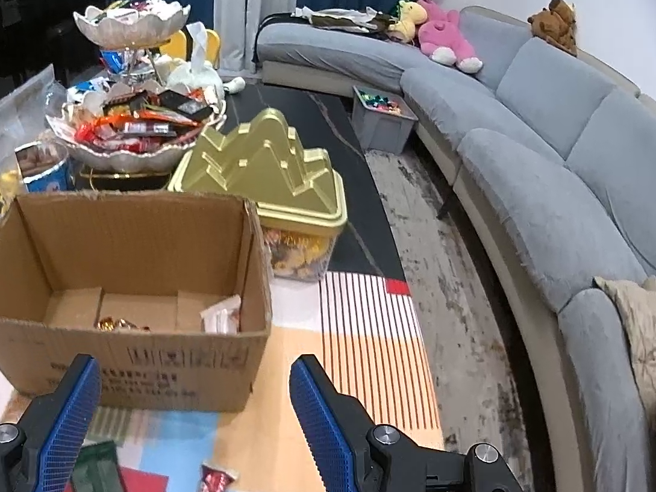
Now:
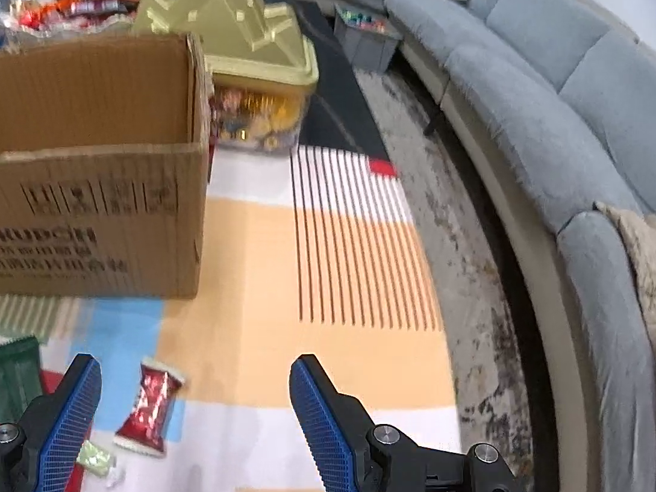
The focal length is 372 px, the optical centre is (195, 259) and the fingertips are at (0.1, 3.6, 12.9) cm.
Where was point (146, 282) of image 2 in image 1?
[208, 403]
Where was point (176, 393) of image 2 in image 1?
[229, 486]
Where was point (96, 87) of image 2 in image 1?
[163, 233]
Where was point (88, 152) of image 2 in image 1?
[187, 333]
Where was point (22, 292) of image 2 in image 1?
[99, 403]
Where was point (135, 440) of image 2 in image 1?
out of view
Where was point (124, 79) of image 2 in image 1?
[188, 229]
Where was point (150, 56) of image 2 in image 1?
[212, 215]
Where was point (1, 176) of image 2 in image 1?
[113, 342]
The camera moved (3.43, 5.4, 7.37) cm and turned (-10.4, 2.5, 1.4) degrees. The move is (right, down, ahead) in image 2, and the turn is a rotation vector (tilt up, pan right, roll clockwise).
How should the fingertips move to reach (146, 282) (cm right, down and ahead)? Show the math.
In image 1: (208, 403)
Lens distortion: too large to triangulate
Depth ~ 26.5 cm
Right of the camera = (x - centre x) * depth / focal length = (146 - 195) * 26.5 / 372 = -3.5 cm
Down from the camera = (y - centre y) * depth / focal length = (282 - 259) * 26.5 / 372 = 1.6 cm
Offset = (right, down, depth) - fingertips = (-3.5, 1.6, 26.5) - (0.1, 3.6, 12.9) = (-3.6, -2.0, 13.6) cm
If I closed now, would that point be between the fingertips? no
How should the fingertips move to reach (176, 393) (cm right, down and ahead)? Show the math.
In image 1: (229, 486)
Lens distortion: too large to triangulate
Depth ~ 24.8 cm
Right of the camera ~ -1.3 cm
Down from the camera ~ 9.4 cm
Offset = (right, down, depth) - fingertips = (-1.3, 9.4, 24.8) - (0.1, 3.6, 12.9) = (-1.4, 5.8, 11.9) cm
If I closed now, would that point be between the fingertips? no
